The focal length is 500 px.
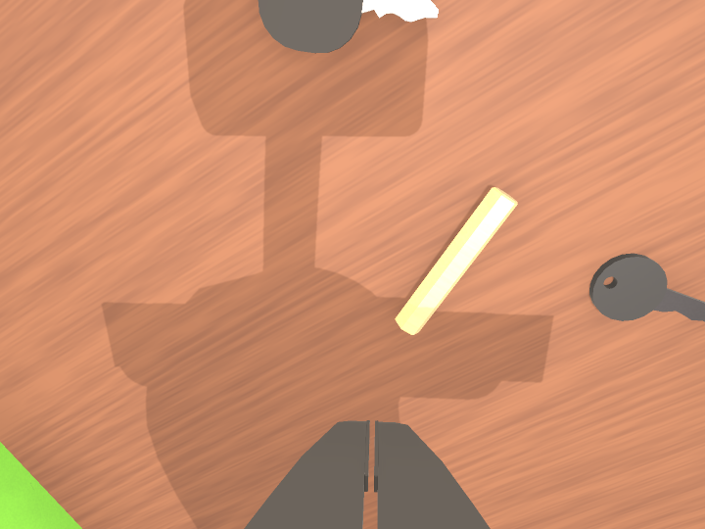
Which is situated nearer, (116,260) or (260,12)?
(260,12)

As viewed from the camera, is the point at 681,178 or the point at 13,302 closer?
the point at 681,178

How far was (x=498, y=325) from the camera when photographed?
165 mm

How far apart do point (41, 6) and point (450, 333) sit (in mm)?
152

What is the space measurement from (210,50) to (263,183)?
0.128ft

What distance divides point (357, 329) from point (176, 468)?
96mm

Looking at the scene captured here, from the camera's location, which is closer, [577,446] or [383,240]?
[383,240]

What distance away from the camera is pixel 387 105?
0.462 feet

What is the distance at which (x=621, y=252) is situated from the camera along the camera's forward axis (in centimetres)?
15.3

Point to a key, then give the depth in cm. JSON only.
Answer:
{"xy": [638, 290], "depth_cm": 15.4}

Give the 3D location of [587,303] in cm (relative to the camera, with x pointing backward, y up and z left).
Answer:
(-16.0, -1.2, -7.5)

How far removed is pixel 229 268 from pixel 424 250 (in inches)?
2.47

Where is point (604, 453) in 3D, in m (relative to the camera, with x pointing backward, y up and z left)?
(-0.182, -0.068, -0.091)

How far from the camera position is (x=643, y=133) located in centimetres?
14.0

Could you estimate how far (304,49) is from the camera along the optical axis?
0.134 meters

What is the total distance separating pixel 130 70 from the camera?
14.1 cm

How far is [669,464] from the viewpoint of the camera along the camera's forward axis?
0.598 ft

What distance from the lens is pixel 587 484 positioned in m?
0.188
